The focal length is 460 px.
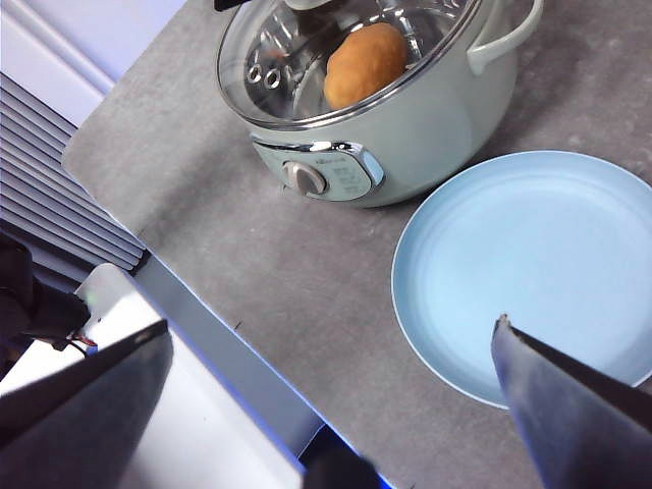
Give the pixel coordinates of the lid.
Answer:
[305, 51]

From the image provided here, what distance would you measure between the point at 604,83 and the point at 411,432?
1.098ft

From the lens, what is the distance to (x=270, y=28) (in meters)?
0.445

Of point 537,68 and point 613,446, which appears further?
point 537,68

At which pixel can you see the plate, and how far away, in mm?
[529,270], 352 mm

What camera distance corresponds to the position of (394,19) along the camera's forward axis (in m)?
0.450

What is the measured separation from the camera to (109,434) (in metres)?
0.099

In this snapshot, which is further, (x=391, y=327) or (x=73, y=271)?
(x=73, y=271)

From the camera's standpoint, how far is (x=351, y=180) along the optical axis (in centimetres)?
36.9

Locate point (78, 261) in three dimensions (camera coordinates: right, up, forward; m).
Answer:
(-0.863, -0.062, 1.563)

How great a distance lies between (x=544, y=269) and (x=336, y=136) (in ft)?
0.607

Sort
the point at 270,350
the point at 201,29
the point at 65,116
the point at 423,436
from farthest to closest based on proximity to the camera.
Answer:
the point at 65,116, the point at 201,29, the point at 270,350, the point at 423,436

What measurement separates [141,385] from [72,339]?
537mm

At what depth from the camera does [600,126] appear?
0.382 m

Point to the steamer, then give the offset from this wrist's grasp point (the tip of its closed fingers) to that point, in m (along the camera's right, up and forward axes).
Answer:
(408, 122), offset (0.054, 0.113, 0.200)

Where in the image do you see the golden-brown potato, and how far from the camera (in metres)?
(364, 63), 0.387 metres

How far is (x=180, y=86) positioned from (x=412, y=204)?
45.7cm

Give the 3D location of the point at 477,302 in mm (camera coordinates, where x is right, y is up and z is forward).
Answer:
(112, -46, 359)

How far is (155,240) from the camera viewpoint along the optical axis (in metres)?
0.568

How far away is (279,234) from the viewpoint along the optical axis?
48.5 centimetres

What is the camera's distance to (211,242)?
52.5 centimetres
